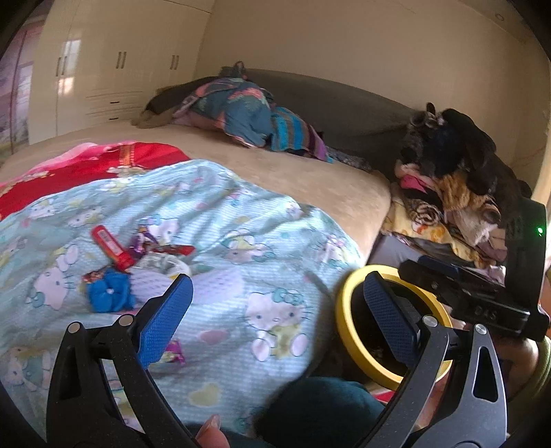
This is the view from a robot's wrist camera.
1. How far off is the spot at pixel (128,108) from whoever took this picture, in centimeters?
193.2cm
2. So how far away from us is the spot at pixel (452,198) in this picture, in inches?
30.4in
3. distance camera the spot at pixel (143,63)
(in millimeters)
1719mm
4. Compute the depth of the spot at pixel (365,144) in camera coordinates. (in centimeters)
147.0cm
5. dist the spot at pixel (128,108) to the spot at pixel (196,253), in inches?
108.8in
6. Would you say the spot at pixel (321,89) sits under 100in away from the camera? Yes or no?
yes
